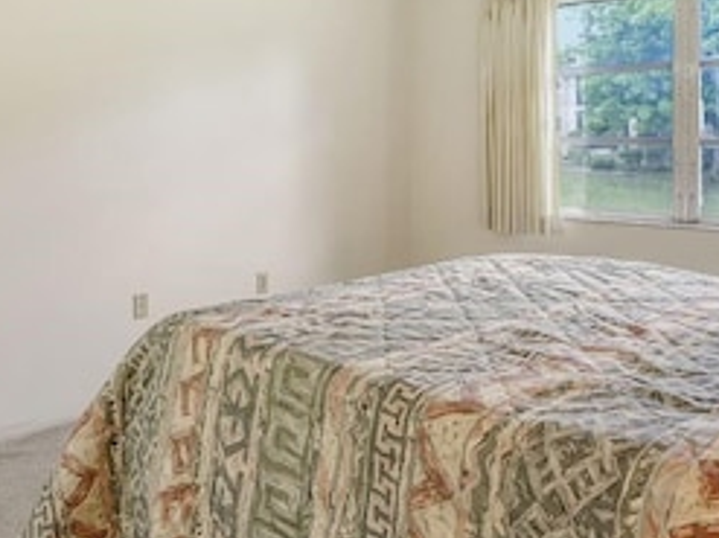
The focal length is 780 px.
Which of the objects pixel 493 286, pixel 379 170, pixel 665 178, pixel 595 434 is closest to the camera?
pixel 595 434

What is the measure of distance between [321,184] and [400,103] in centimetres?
83

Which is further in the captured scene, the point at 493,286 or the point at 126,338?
the point at 126,338

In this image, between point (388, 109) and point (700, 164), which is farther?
point (388, 109)

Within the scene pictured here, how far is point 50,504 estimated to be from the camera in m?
1.95

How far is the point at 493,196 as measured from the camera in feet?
14.5

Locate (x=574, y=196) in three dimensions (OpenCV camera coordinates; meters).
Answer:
(1.20, -0.42, 4.35)

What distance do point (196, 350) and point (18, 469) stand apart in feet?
4.81

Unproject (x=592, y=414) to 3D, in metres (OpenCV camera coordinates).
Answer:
(0.38, 0.23, 1.31)

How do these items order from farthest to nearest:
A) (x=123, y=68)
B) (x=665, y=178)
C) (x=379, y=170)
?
(x=379, y=170) > (x=665, y=178) > (x=123, y=68)

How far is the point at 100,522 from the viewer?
2.00 m

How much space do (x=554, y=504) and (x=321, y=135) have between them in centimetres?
339

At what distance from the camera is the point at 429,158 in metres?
4.81

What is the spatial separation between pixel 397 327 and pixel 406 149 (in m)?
3.14

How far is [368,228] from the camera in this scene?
4.72 metres

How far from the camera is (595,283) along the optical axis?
2395 mm

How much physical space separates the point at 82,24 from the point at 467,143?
7.64 feet

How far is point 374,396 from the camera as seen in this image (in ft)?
4.83

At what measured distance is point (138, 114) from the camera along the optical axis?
137 inches

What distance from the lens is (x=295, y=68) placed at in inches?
163

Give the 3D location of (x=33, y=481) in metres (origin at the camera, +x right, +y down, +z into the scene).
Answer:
(-1.14, 0.72, 2.78)

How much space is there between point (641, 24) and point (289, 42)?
6.10ft

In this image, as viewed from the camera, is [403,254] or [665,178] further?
[403,254]
